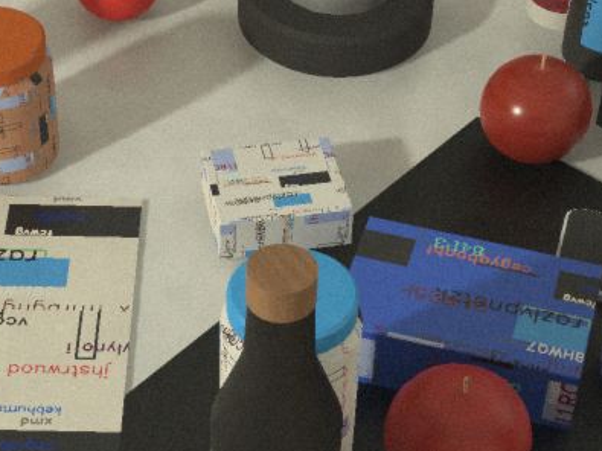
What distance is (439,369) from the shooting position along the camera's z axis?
2.886 ft

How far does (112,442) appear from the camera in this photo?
920 mm

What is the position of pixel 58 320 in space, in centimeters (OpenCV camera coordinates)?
(-14.3, 5.6, 98.6)

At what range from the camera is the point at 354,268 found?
96.4 cm

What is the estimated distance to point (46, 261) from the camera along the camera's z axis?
102.3cm

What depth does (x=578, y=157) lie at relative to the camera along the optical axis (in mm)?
1115

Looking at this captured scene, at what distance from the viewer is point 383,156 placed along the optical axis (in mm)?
1110

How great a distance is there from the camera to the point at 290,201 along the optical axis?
1.025m

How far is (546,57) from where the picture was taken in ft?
3.494

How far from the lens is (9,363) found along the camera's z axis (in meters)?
0.960
